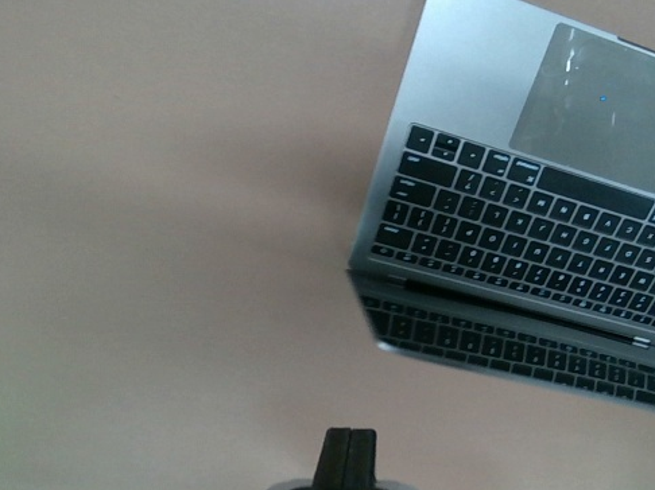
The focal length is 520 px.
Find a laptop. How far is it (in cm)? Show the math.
Position in the image: (577, 183)
Edge pixels: (509, 374), (630, 42)
Size in pixels = sqrt((630 - 509)^2 + (374 - 42)^2) = 353 px
Physical size ≈ 23.2 cm
Depth = focal length * physical size / size in pixels = 520 * 23.2 / 353 = 34.2 cm
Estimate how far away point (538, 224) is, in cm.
38.7
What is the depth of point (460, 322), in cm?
38.4
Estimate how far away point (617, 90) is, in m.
0.350
